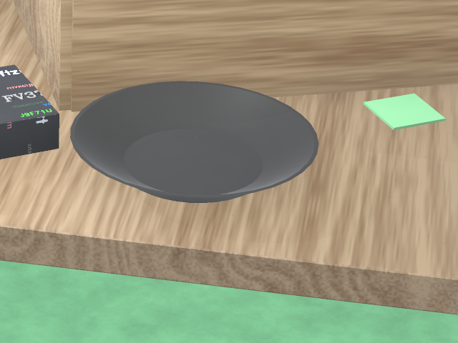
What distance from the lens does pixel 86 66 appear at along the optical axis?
1.356 m

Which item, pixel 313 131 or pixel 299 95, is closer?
pixel 313 131

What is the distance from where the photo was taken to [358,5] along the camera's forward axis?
1393 mm

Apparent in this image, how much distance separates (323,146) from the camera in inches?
52.95

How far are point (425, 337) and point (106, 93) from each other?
5.013 feet

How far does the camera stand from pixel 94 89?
1367mm

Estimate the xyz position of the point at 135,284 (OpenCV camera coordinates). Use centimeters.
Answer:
(-14.9, 18.0, 290.0)

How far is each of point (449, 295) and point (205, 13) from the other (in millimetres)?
304

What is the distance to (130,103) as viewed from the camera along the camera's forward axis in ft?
4.422

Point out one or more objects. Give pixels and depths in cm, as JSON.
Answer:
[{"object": "plate", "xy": [194, 140], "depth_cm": 133.3}]

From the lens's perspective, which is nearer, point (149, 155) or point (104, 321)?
point (149, 155)

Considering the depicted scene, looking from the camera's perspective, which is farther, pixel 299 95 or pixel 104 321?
pixel 104 321

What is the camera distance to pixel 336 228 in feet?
4.072

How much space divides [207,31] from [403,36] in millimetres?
160

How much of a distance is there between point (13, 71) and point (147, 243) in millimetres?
218

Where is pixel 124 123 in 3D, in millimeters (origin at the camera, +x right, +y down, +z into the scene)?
(-76, -35, 1335)

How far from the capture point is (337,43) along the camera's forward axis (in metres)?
1.405

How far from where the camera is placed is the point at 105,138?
1312mm
